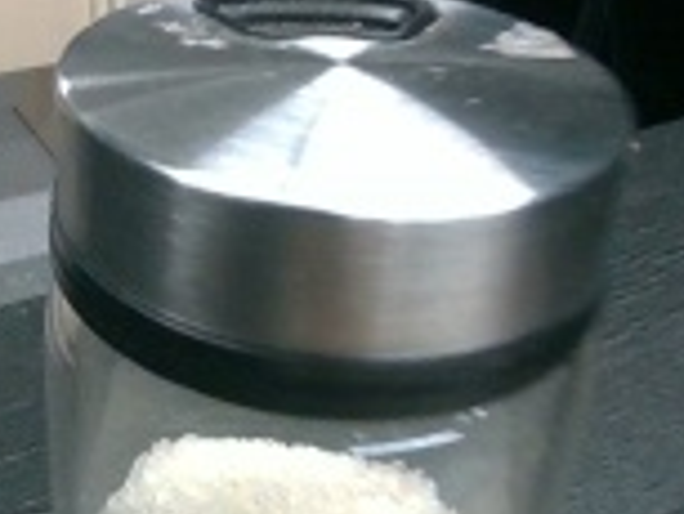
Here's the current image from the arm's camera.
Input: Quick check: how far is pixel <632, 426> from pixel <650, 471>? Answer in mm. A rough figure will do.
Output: 30
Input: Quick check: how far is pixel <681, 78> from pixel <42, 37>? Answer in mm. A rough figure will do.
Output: 1024
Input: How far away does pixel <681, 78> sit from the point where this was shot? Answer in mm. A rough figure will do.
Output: 1370
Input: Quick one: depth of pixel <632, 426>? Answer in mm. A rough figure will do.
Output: 506
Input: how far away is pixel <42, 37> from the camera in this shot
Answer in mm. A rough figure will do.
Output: 1623
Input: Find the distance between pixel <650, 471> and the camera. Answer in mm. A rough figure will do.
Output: 481
